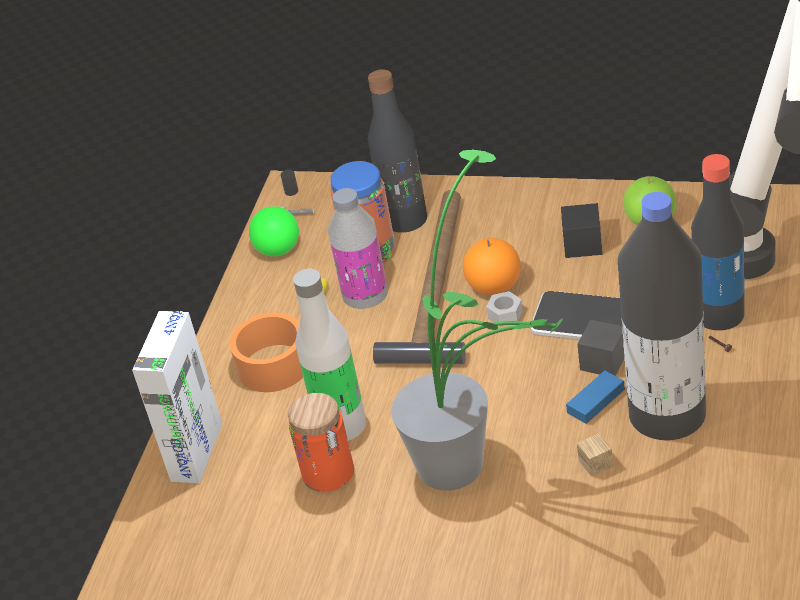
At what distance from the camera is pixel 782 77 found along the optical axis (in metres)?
1.866

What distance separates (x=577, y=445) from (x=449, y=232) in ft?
1.402

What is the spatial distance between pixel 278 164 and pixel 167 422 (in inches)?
70.75

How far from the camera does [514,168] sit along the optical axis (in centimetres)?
348.8

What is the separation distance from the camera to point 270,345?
6.878ft

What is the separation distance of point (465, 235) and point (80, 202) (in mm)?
1617

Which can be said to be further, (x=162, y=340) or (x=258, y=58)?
(x=258, y=58)

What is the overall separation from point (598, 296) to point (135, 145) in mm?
1912

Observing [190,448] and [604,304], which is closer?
[190,448]

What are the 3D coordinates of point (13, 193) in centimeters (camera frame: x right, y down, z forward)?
(-85.2, -23.5, 367.8)

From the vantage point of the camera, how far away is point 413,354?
6.619ft

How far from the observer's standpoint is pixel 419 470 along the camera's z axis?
1.868m

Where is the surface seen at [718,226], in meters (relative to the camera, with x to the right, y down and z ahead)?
(0.364, -0.084, 1.905)

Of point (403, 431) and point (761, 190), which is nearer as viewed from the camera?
point (403, 431)

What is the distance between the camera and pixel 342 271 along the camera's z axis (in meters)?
2.092

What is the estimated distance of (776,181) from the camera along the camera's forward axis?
3334 millimetres

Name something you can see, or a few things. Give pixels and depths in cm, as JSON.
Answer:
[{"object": "bottle", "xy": [720, 247], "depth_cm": 191.7}]

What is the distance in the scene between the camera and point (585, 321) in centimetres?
203.7
